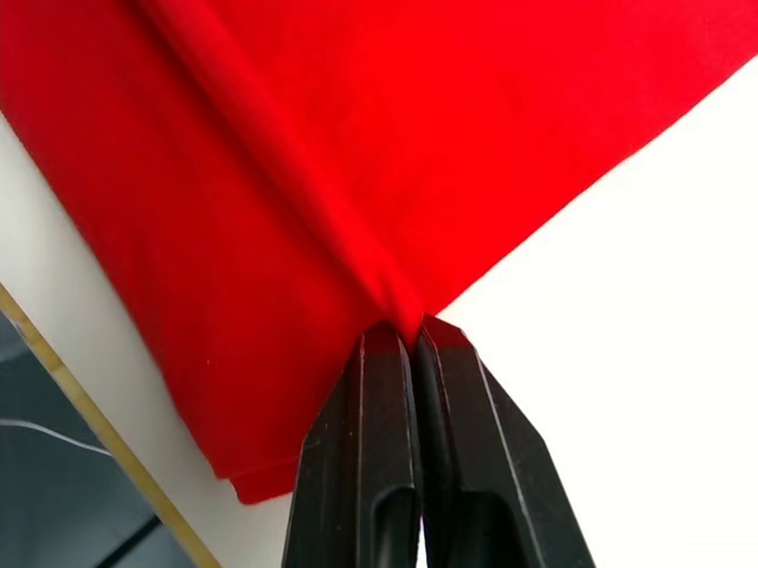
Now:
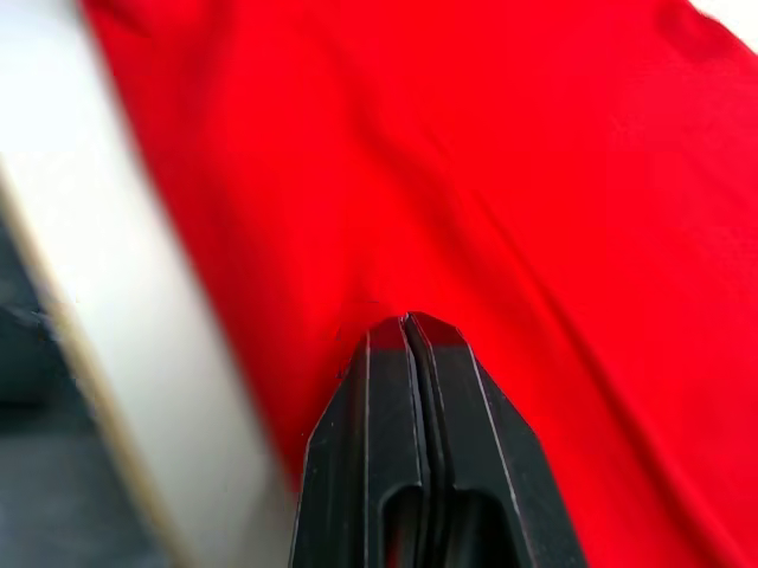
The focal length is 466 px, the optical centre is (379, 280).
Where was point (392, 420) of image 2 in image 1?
on the gripper
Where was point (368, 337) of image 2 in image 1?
on the gripper
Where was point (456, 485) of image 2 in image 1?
on the gripper
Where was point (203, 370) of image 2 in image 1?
out of view
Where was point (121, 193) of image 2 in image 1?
out of view
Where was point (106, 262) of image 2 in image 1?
out of view
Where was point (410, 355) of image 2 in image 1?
on the gripper
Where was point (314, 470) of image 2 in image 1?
on the gripper
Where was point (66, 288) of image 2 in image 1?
out of view
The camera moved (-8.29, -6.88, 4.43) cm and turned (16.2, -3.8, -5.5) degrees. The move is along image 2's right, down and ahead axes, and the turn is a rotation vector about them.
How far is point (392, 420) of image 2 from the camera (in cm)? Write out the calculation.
Match in image 1: it moves with the camera, so can't triangulate
Estimated depth ~ 6.2 cm
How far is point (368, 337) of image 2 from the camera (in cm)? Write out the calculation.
Match in image 1: it moves with the camera, so can't triangulate
Estimated depth ~ 8.0 cm
